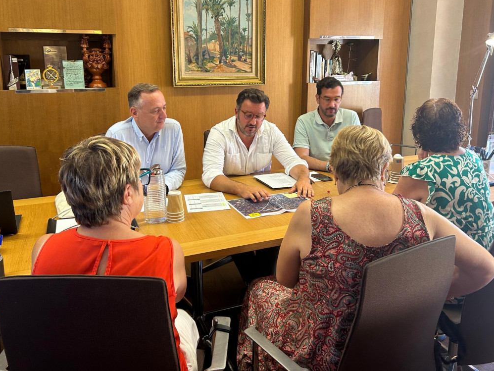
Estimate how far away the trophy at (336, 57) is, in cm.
466.8
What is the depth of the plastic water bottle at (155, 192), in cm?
199.4
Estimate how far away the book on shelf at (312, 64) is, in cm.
450.0
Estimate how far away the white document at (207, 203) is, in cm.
228.7
